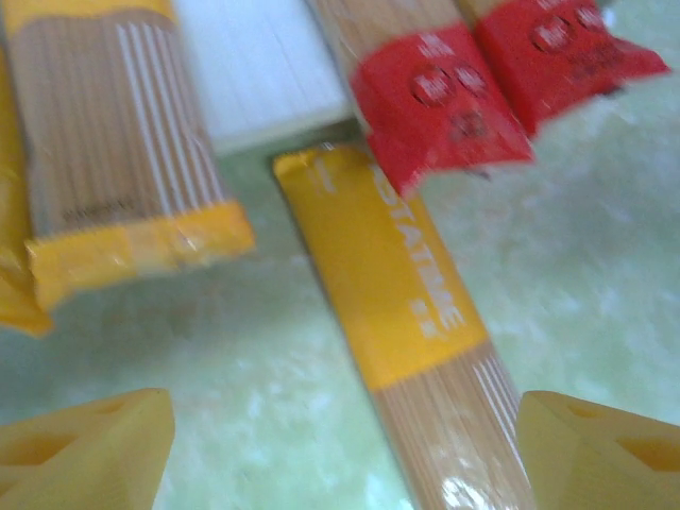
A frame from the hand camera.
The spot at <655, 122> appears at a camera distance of 0.353 metres.
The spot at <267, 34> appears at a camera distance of 0.241 metres.
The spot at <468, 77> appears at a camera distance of 0.209 metres.
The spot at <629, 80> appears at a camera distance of 0.231 metres.
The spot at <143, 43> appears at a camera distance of 0.195 metres.
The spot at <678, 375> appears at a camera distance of 0.289 metres.
